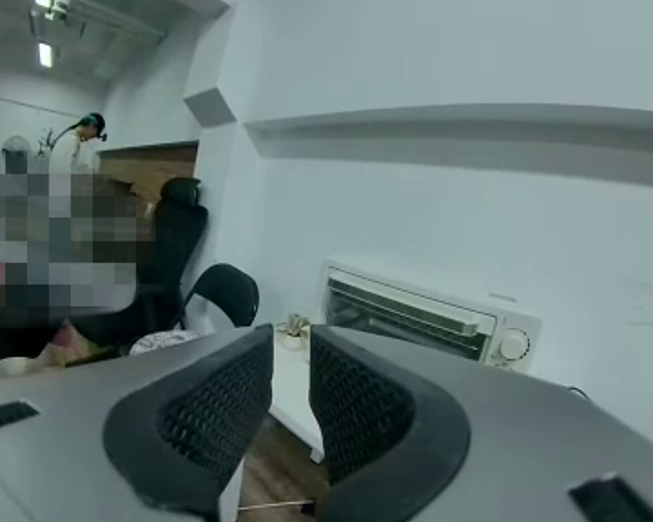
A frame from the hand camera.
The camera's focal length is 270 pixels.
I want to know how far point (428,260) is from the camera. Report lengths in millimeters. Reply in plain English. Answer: It's 922 millimeters away.
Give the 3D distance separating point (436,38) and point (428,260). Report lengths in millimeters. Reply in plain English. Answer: Around 728 millimeters, point to point.
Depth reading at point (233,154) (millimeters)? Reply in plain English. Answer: It's 1249 millimeters away.
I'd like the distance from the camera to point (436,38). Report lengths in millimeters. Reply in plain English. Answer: About 661 millimeters from the camera.
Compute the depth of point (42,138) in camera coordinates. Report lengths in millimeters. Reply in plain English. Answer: Estimated at 3134 millimeters.
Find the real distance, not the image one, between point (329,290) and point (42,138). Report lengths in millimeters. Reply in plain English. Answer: Close to 6167 millimeters.
